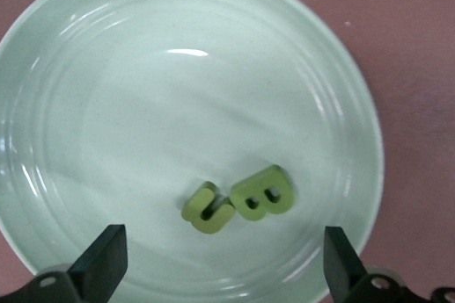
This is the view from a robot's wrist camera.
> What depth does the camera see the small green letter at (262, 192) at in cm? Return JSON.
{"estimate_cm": 18.1}
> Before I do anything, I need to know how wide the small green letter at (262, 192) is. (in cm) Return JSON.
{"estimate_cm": 2.2}
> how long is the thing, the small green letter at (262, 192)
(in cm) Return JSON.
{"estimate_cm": 3.1}
